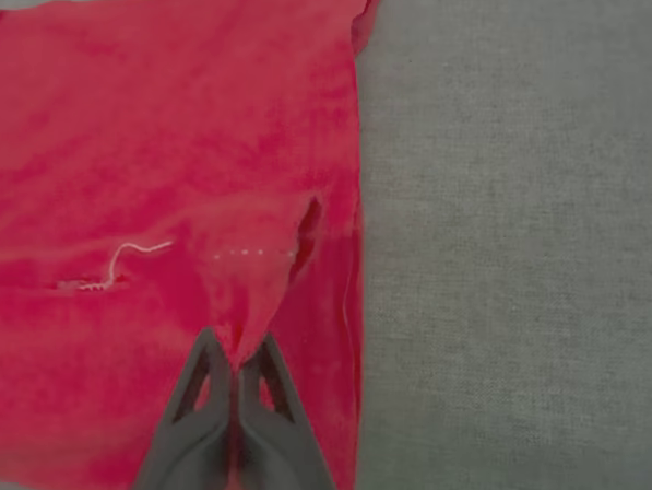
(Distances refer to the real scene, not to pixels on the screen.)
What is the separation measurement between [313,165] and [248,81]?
57 mm

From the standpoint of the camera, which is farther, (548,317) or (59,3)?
(59,3)

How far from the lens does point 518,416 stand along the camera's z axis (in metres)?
0.18

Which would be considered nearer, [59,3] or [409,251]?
[409,251]

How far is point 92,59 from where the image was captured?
26.0cm

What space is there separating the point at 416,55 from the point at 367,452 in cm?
16.9

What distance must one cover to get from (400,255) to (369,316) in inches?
1.04

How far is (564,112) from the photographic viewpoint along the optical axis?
235 mm

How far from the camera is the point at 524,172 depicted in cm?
22.3

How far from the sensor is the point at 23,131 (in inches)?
9.49

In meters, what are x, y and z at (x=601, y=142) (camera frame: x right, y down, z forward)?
(0.104, -0.039, 0.229)

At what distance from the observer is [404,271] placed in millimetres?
206

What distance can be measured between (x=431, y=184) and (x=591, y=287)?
2.55 inches

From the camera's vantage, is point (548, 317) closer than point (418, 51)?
Yes

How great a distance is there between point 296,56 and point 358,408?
0.15 meters

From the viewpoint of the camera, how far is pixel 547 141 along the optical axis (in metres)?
0.23

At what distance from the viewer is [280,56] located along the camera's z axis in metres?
0.25

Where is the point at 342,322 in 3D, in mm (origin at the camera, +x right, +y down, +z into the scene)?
(5, 27, 191)

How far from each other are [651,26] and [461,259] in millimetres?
142

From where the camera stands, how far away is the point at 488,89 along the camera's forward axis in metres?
0.24

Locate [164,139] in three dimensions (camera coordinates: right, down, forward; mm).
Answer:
(-72, -47, 232)
